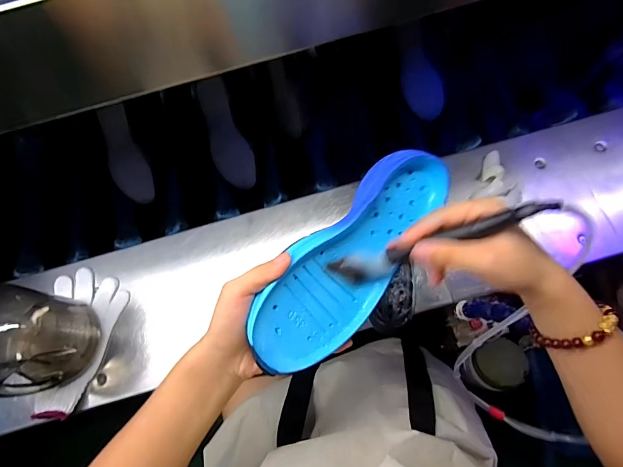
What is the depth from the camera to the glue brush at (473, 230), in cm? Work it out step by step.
Opposite edges: (337, 275), (563, 208)
Real span parallel to the image plane: about 18.2 cm
Span in the image = sqrt((563 - 337)^2 + (275 - 208)^2) = 236 px
Focal length: about 360 px
Depth = focal length * real span / span in the image = 360 * 18.2 / 236 = 27.8 cm
